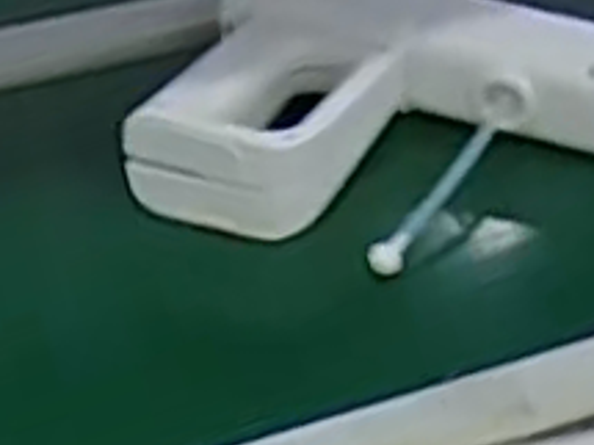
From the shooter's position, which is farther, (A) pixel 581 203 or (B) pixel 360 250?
(A) pixel 581 203

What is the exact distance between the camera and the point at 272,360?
0.726 m

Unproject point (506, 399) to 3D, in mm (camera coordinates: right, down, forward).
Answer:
(86, 72, 637)

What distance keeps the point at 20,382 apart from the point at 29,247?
6.5cm

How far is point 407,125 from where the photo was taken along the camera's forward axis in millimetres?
802

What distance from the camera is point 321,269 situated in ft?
2.372

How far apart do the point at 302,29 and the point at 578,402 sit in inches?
10.17

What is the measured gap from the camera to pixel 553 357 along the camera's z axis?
64.4cm

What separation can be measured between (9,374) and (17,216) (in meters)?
0.076

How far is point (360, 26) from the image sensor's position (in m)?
0.797

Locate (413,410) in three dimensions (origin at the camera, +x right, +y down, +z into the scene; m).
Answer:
(0.047, 0.075, 0.628)

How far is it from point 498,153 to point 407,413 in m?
0.192

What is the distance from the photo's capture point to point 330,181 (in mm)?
749

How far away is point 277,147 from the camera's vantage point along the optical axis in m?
0.713

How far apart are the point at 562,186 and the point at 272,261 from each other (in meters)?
0.161

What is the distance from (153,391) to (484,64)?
228mm

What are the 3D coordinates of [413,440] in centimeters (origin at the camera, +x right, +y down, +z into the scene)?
(4.6, 8.6, 61.9)

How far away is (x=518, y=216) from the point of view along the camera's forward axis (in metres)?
0.775

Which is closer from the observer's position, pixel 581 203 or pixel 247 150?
pixel 247 150

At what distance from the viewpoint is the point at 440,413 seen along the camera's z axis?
2.066ft
